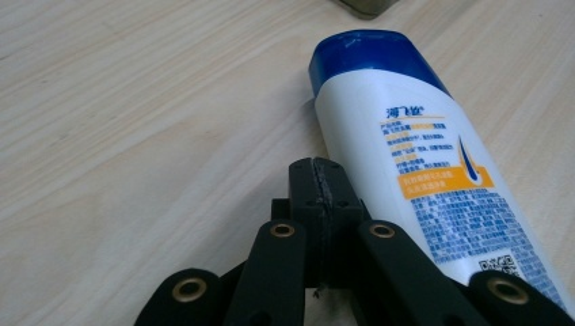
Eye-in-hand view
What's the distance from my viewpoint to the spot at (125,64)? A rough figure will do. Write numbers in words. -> six inches
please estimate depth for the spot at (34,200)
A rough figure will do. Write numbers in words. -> four inches
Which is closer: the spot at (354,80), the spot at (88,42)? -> the spot at (354,80)
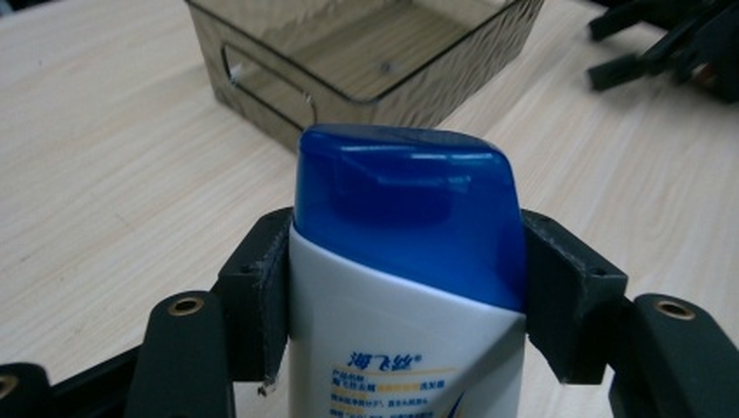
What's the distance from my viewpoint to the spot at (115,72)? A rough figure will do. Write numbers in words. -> twelve inches
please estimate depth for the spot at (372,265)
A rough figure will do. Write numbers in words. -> three inches
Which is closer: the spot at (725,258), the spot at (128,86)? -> the spot at (725,258)
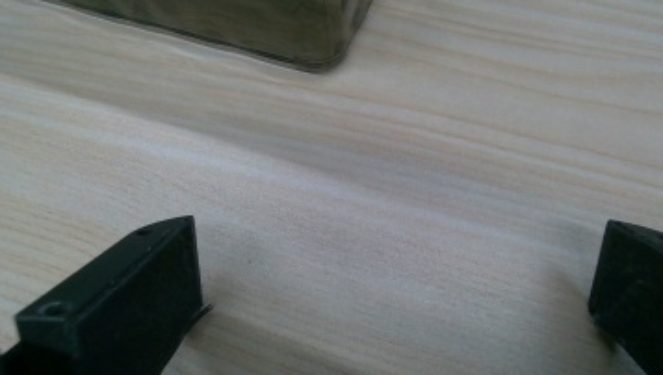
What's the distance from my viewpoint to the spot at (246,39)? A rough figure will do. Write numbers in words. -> five inches
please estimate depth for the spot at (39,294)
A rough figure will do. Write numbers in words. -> four inches
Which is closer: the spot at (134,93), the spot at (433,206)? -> the spot at (433,206)
